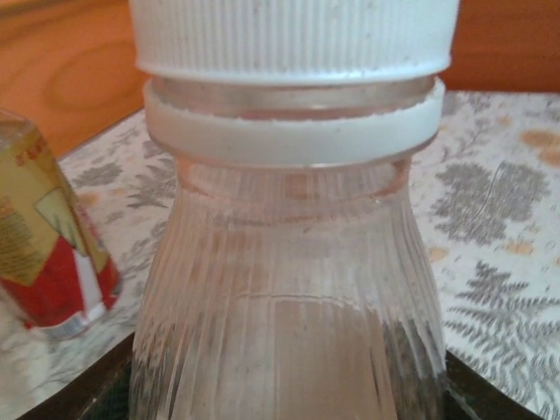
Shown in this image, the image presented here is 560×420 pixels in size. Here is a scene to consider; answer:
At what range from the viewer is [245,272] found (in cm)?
6.3

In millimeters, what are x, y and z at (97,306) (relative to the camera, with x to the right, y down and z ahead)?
(-128, 68, 271)

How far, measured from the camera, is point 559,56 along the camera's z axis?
491 mm

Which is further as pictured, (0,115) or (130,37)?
(130,37)

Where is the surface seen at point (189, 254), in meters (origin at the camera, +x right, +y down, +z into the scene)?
(-0.016, 0.008, 0.067)

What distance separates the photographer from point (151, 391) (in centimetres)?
6.7

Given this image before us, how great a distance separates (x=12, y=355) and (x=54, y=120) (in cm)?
39.9

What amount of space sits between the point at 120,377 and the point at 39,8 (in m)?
0.609

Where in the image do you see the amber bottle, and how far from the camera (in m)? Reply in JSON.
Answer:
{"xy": [28, 236], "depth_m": 0.221}

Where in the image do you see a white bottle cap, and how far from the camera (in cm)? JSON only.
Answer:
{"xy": [295, 14], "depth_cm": 4.9}

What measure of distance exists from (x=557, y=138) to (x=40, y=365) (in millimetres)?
490

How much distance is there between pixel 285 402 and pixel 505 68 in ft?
1.928

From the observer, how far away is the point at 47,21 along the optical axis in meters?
0.521

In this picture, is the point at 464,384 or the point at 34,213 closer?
the point at 464,384

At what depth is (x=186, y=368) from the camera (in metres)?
0.063

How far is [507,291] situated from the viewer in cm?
25.3

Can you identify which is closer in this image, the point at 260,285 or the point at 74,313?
the point at 260,285

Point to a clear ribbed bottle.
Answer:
(290, 327)

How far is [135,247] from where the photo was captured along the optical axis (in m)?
0.343

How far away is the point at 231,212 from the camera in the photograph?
0.064 m
